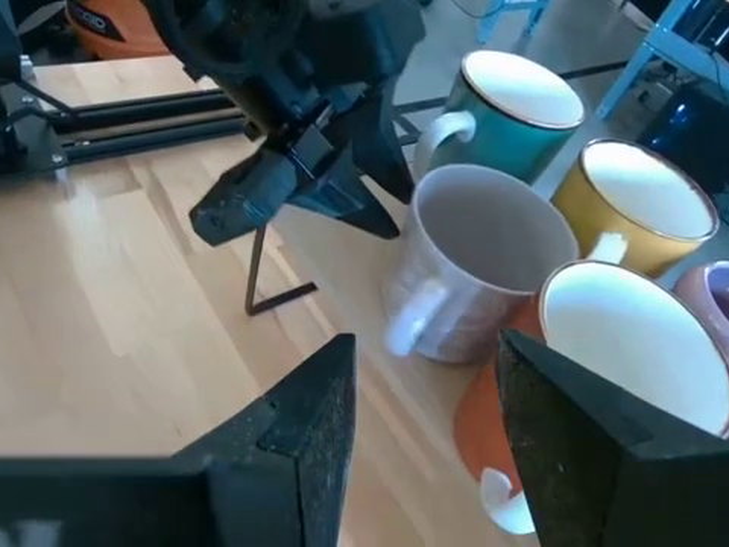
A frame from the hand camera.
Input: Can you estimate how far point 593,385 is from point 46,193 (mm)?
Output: The direct distance between point 46,193 and point 593,385 works out to 576mm.
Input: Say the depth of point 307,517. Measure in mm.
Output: Point 307,517 has a depth from the camera of 63mm.
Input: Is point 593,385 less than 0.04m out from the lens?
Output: nope
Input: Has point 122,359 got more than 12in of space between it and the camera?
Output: yep
